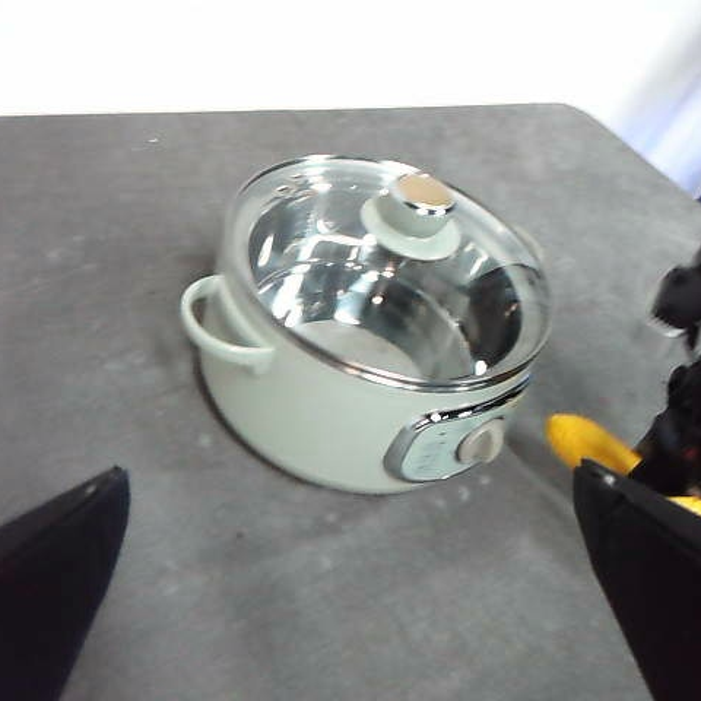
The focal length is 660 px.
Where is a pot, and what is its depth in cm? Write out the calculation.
Location: (300, 409)
Opposite edges: (219, 250), (514, 407)
Size in pixels = sqrt((514 - 219)^2 + (407 - 250)^2) = 334 px
Actual size: about 21.7 cm
Distance = focal length * actual size / size in pixels = 660 * 21.7 / 334 = 42.9 cm
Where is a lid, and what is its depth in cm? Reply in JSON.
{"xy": [387, 279], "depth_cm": 55.9}
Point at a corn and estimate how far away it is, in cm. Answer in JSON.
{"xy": [586, 440], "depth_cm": 49.7}
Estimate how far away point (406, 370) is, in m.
0.566
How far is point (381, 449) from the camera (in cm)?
42.1
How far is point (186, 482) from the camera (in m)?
0.459
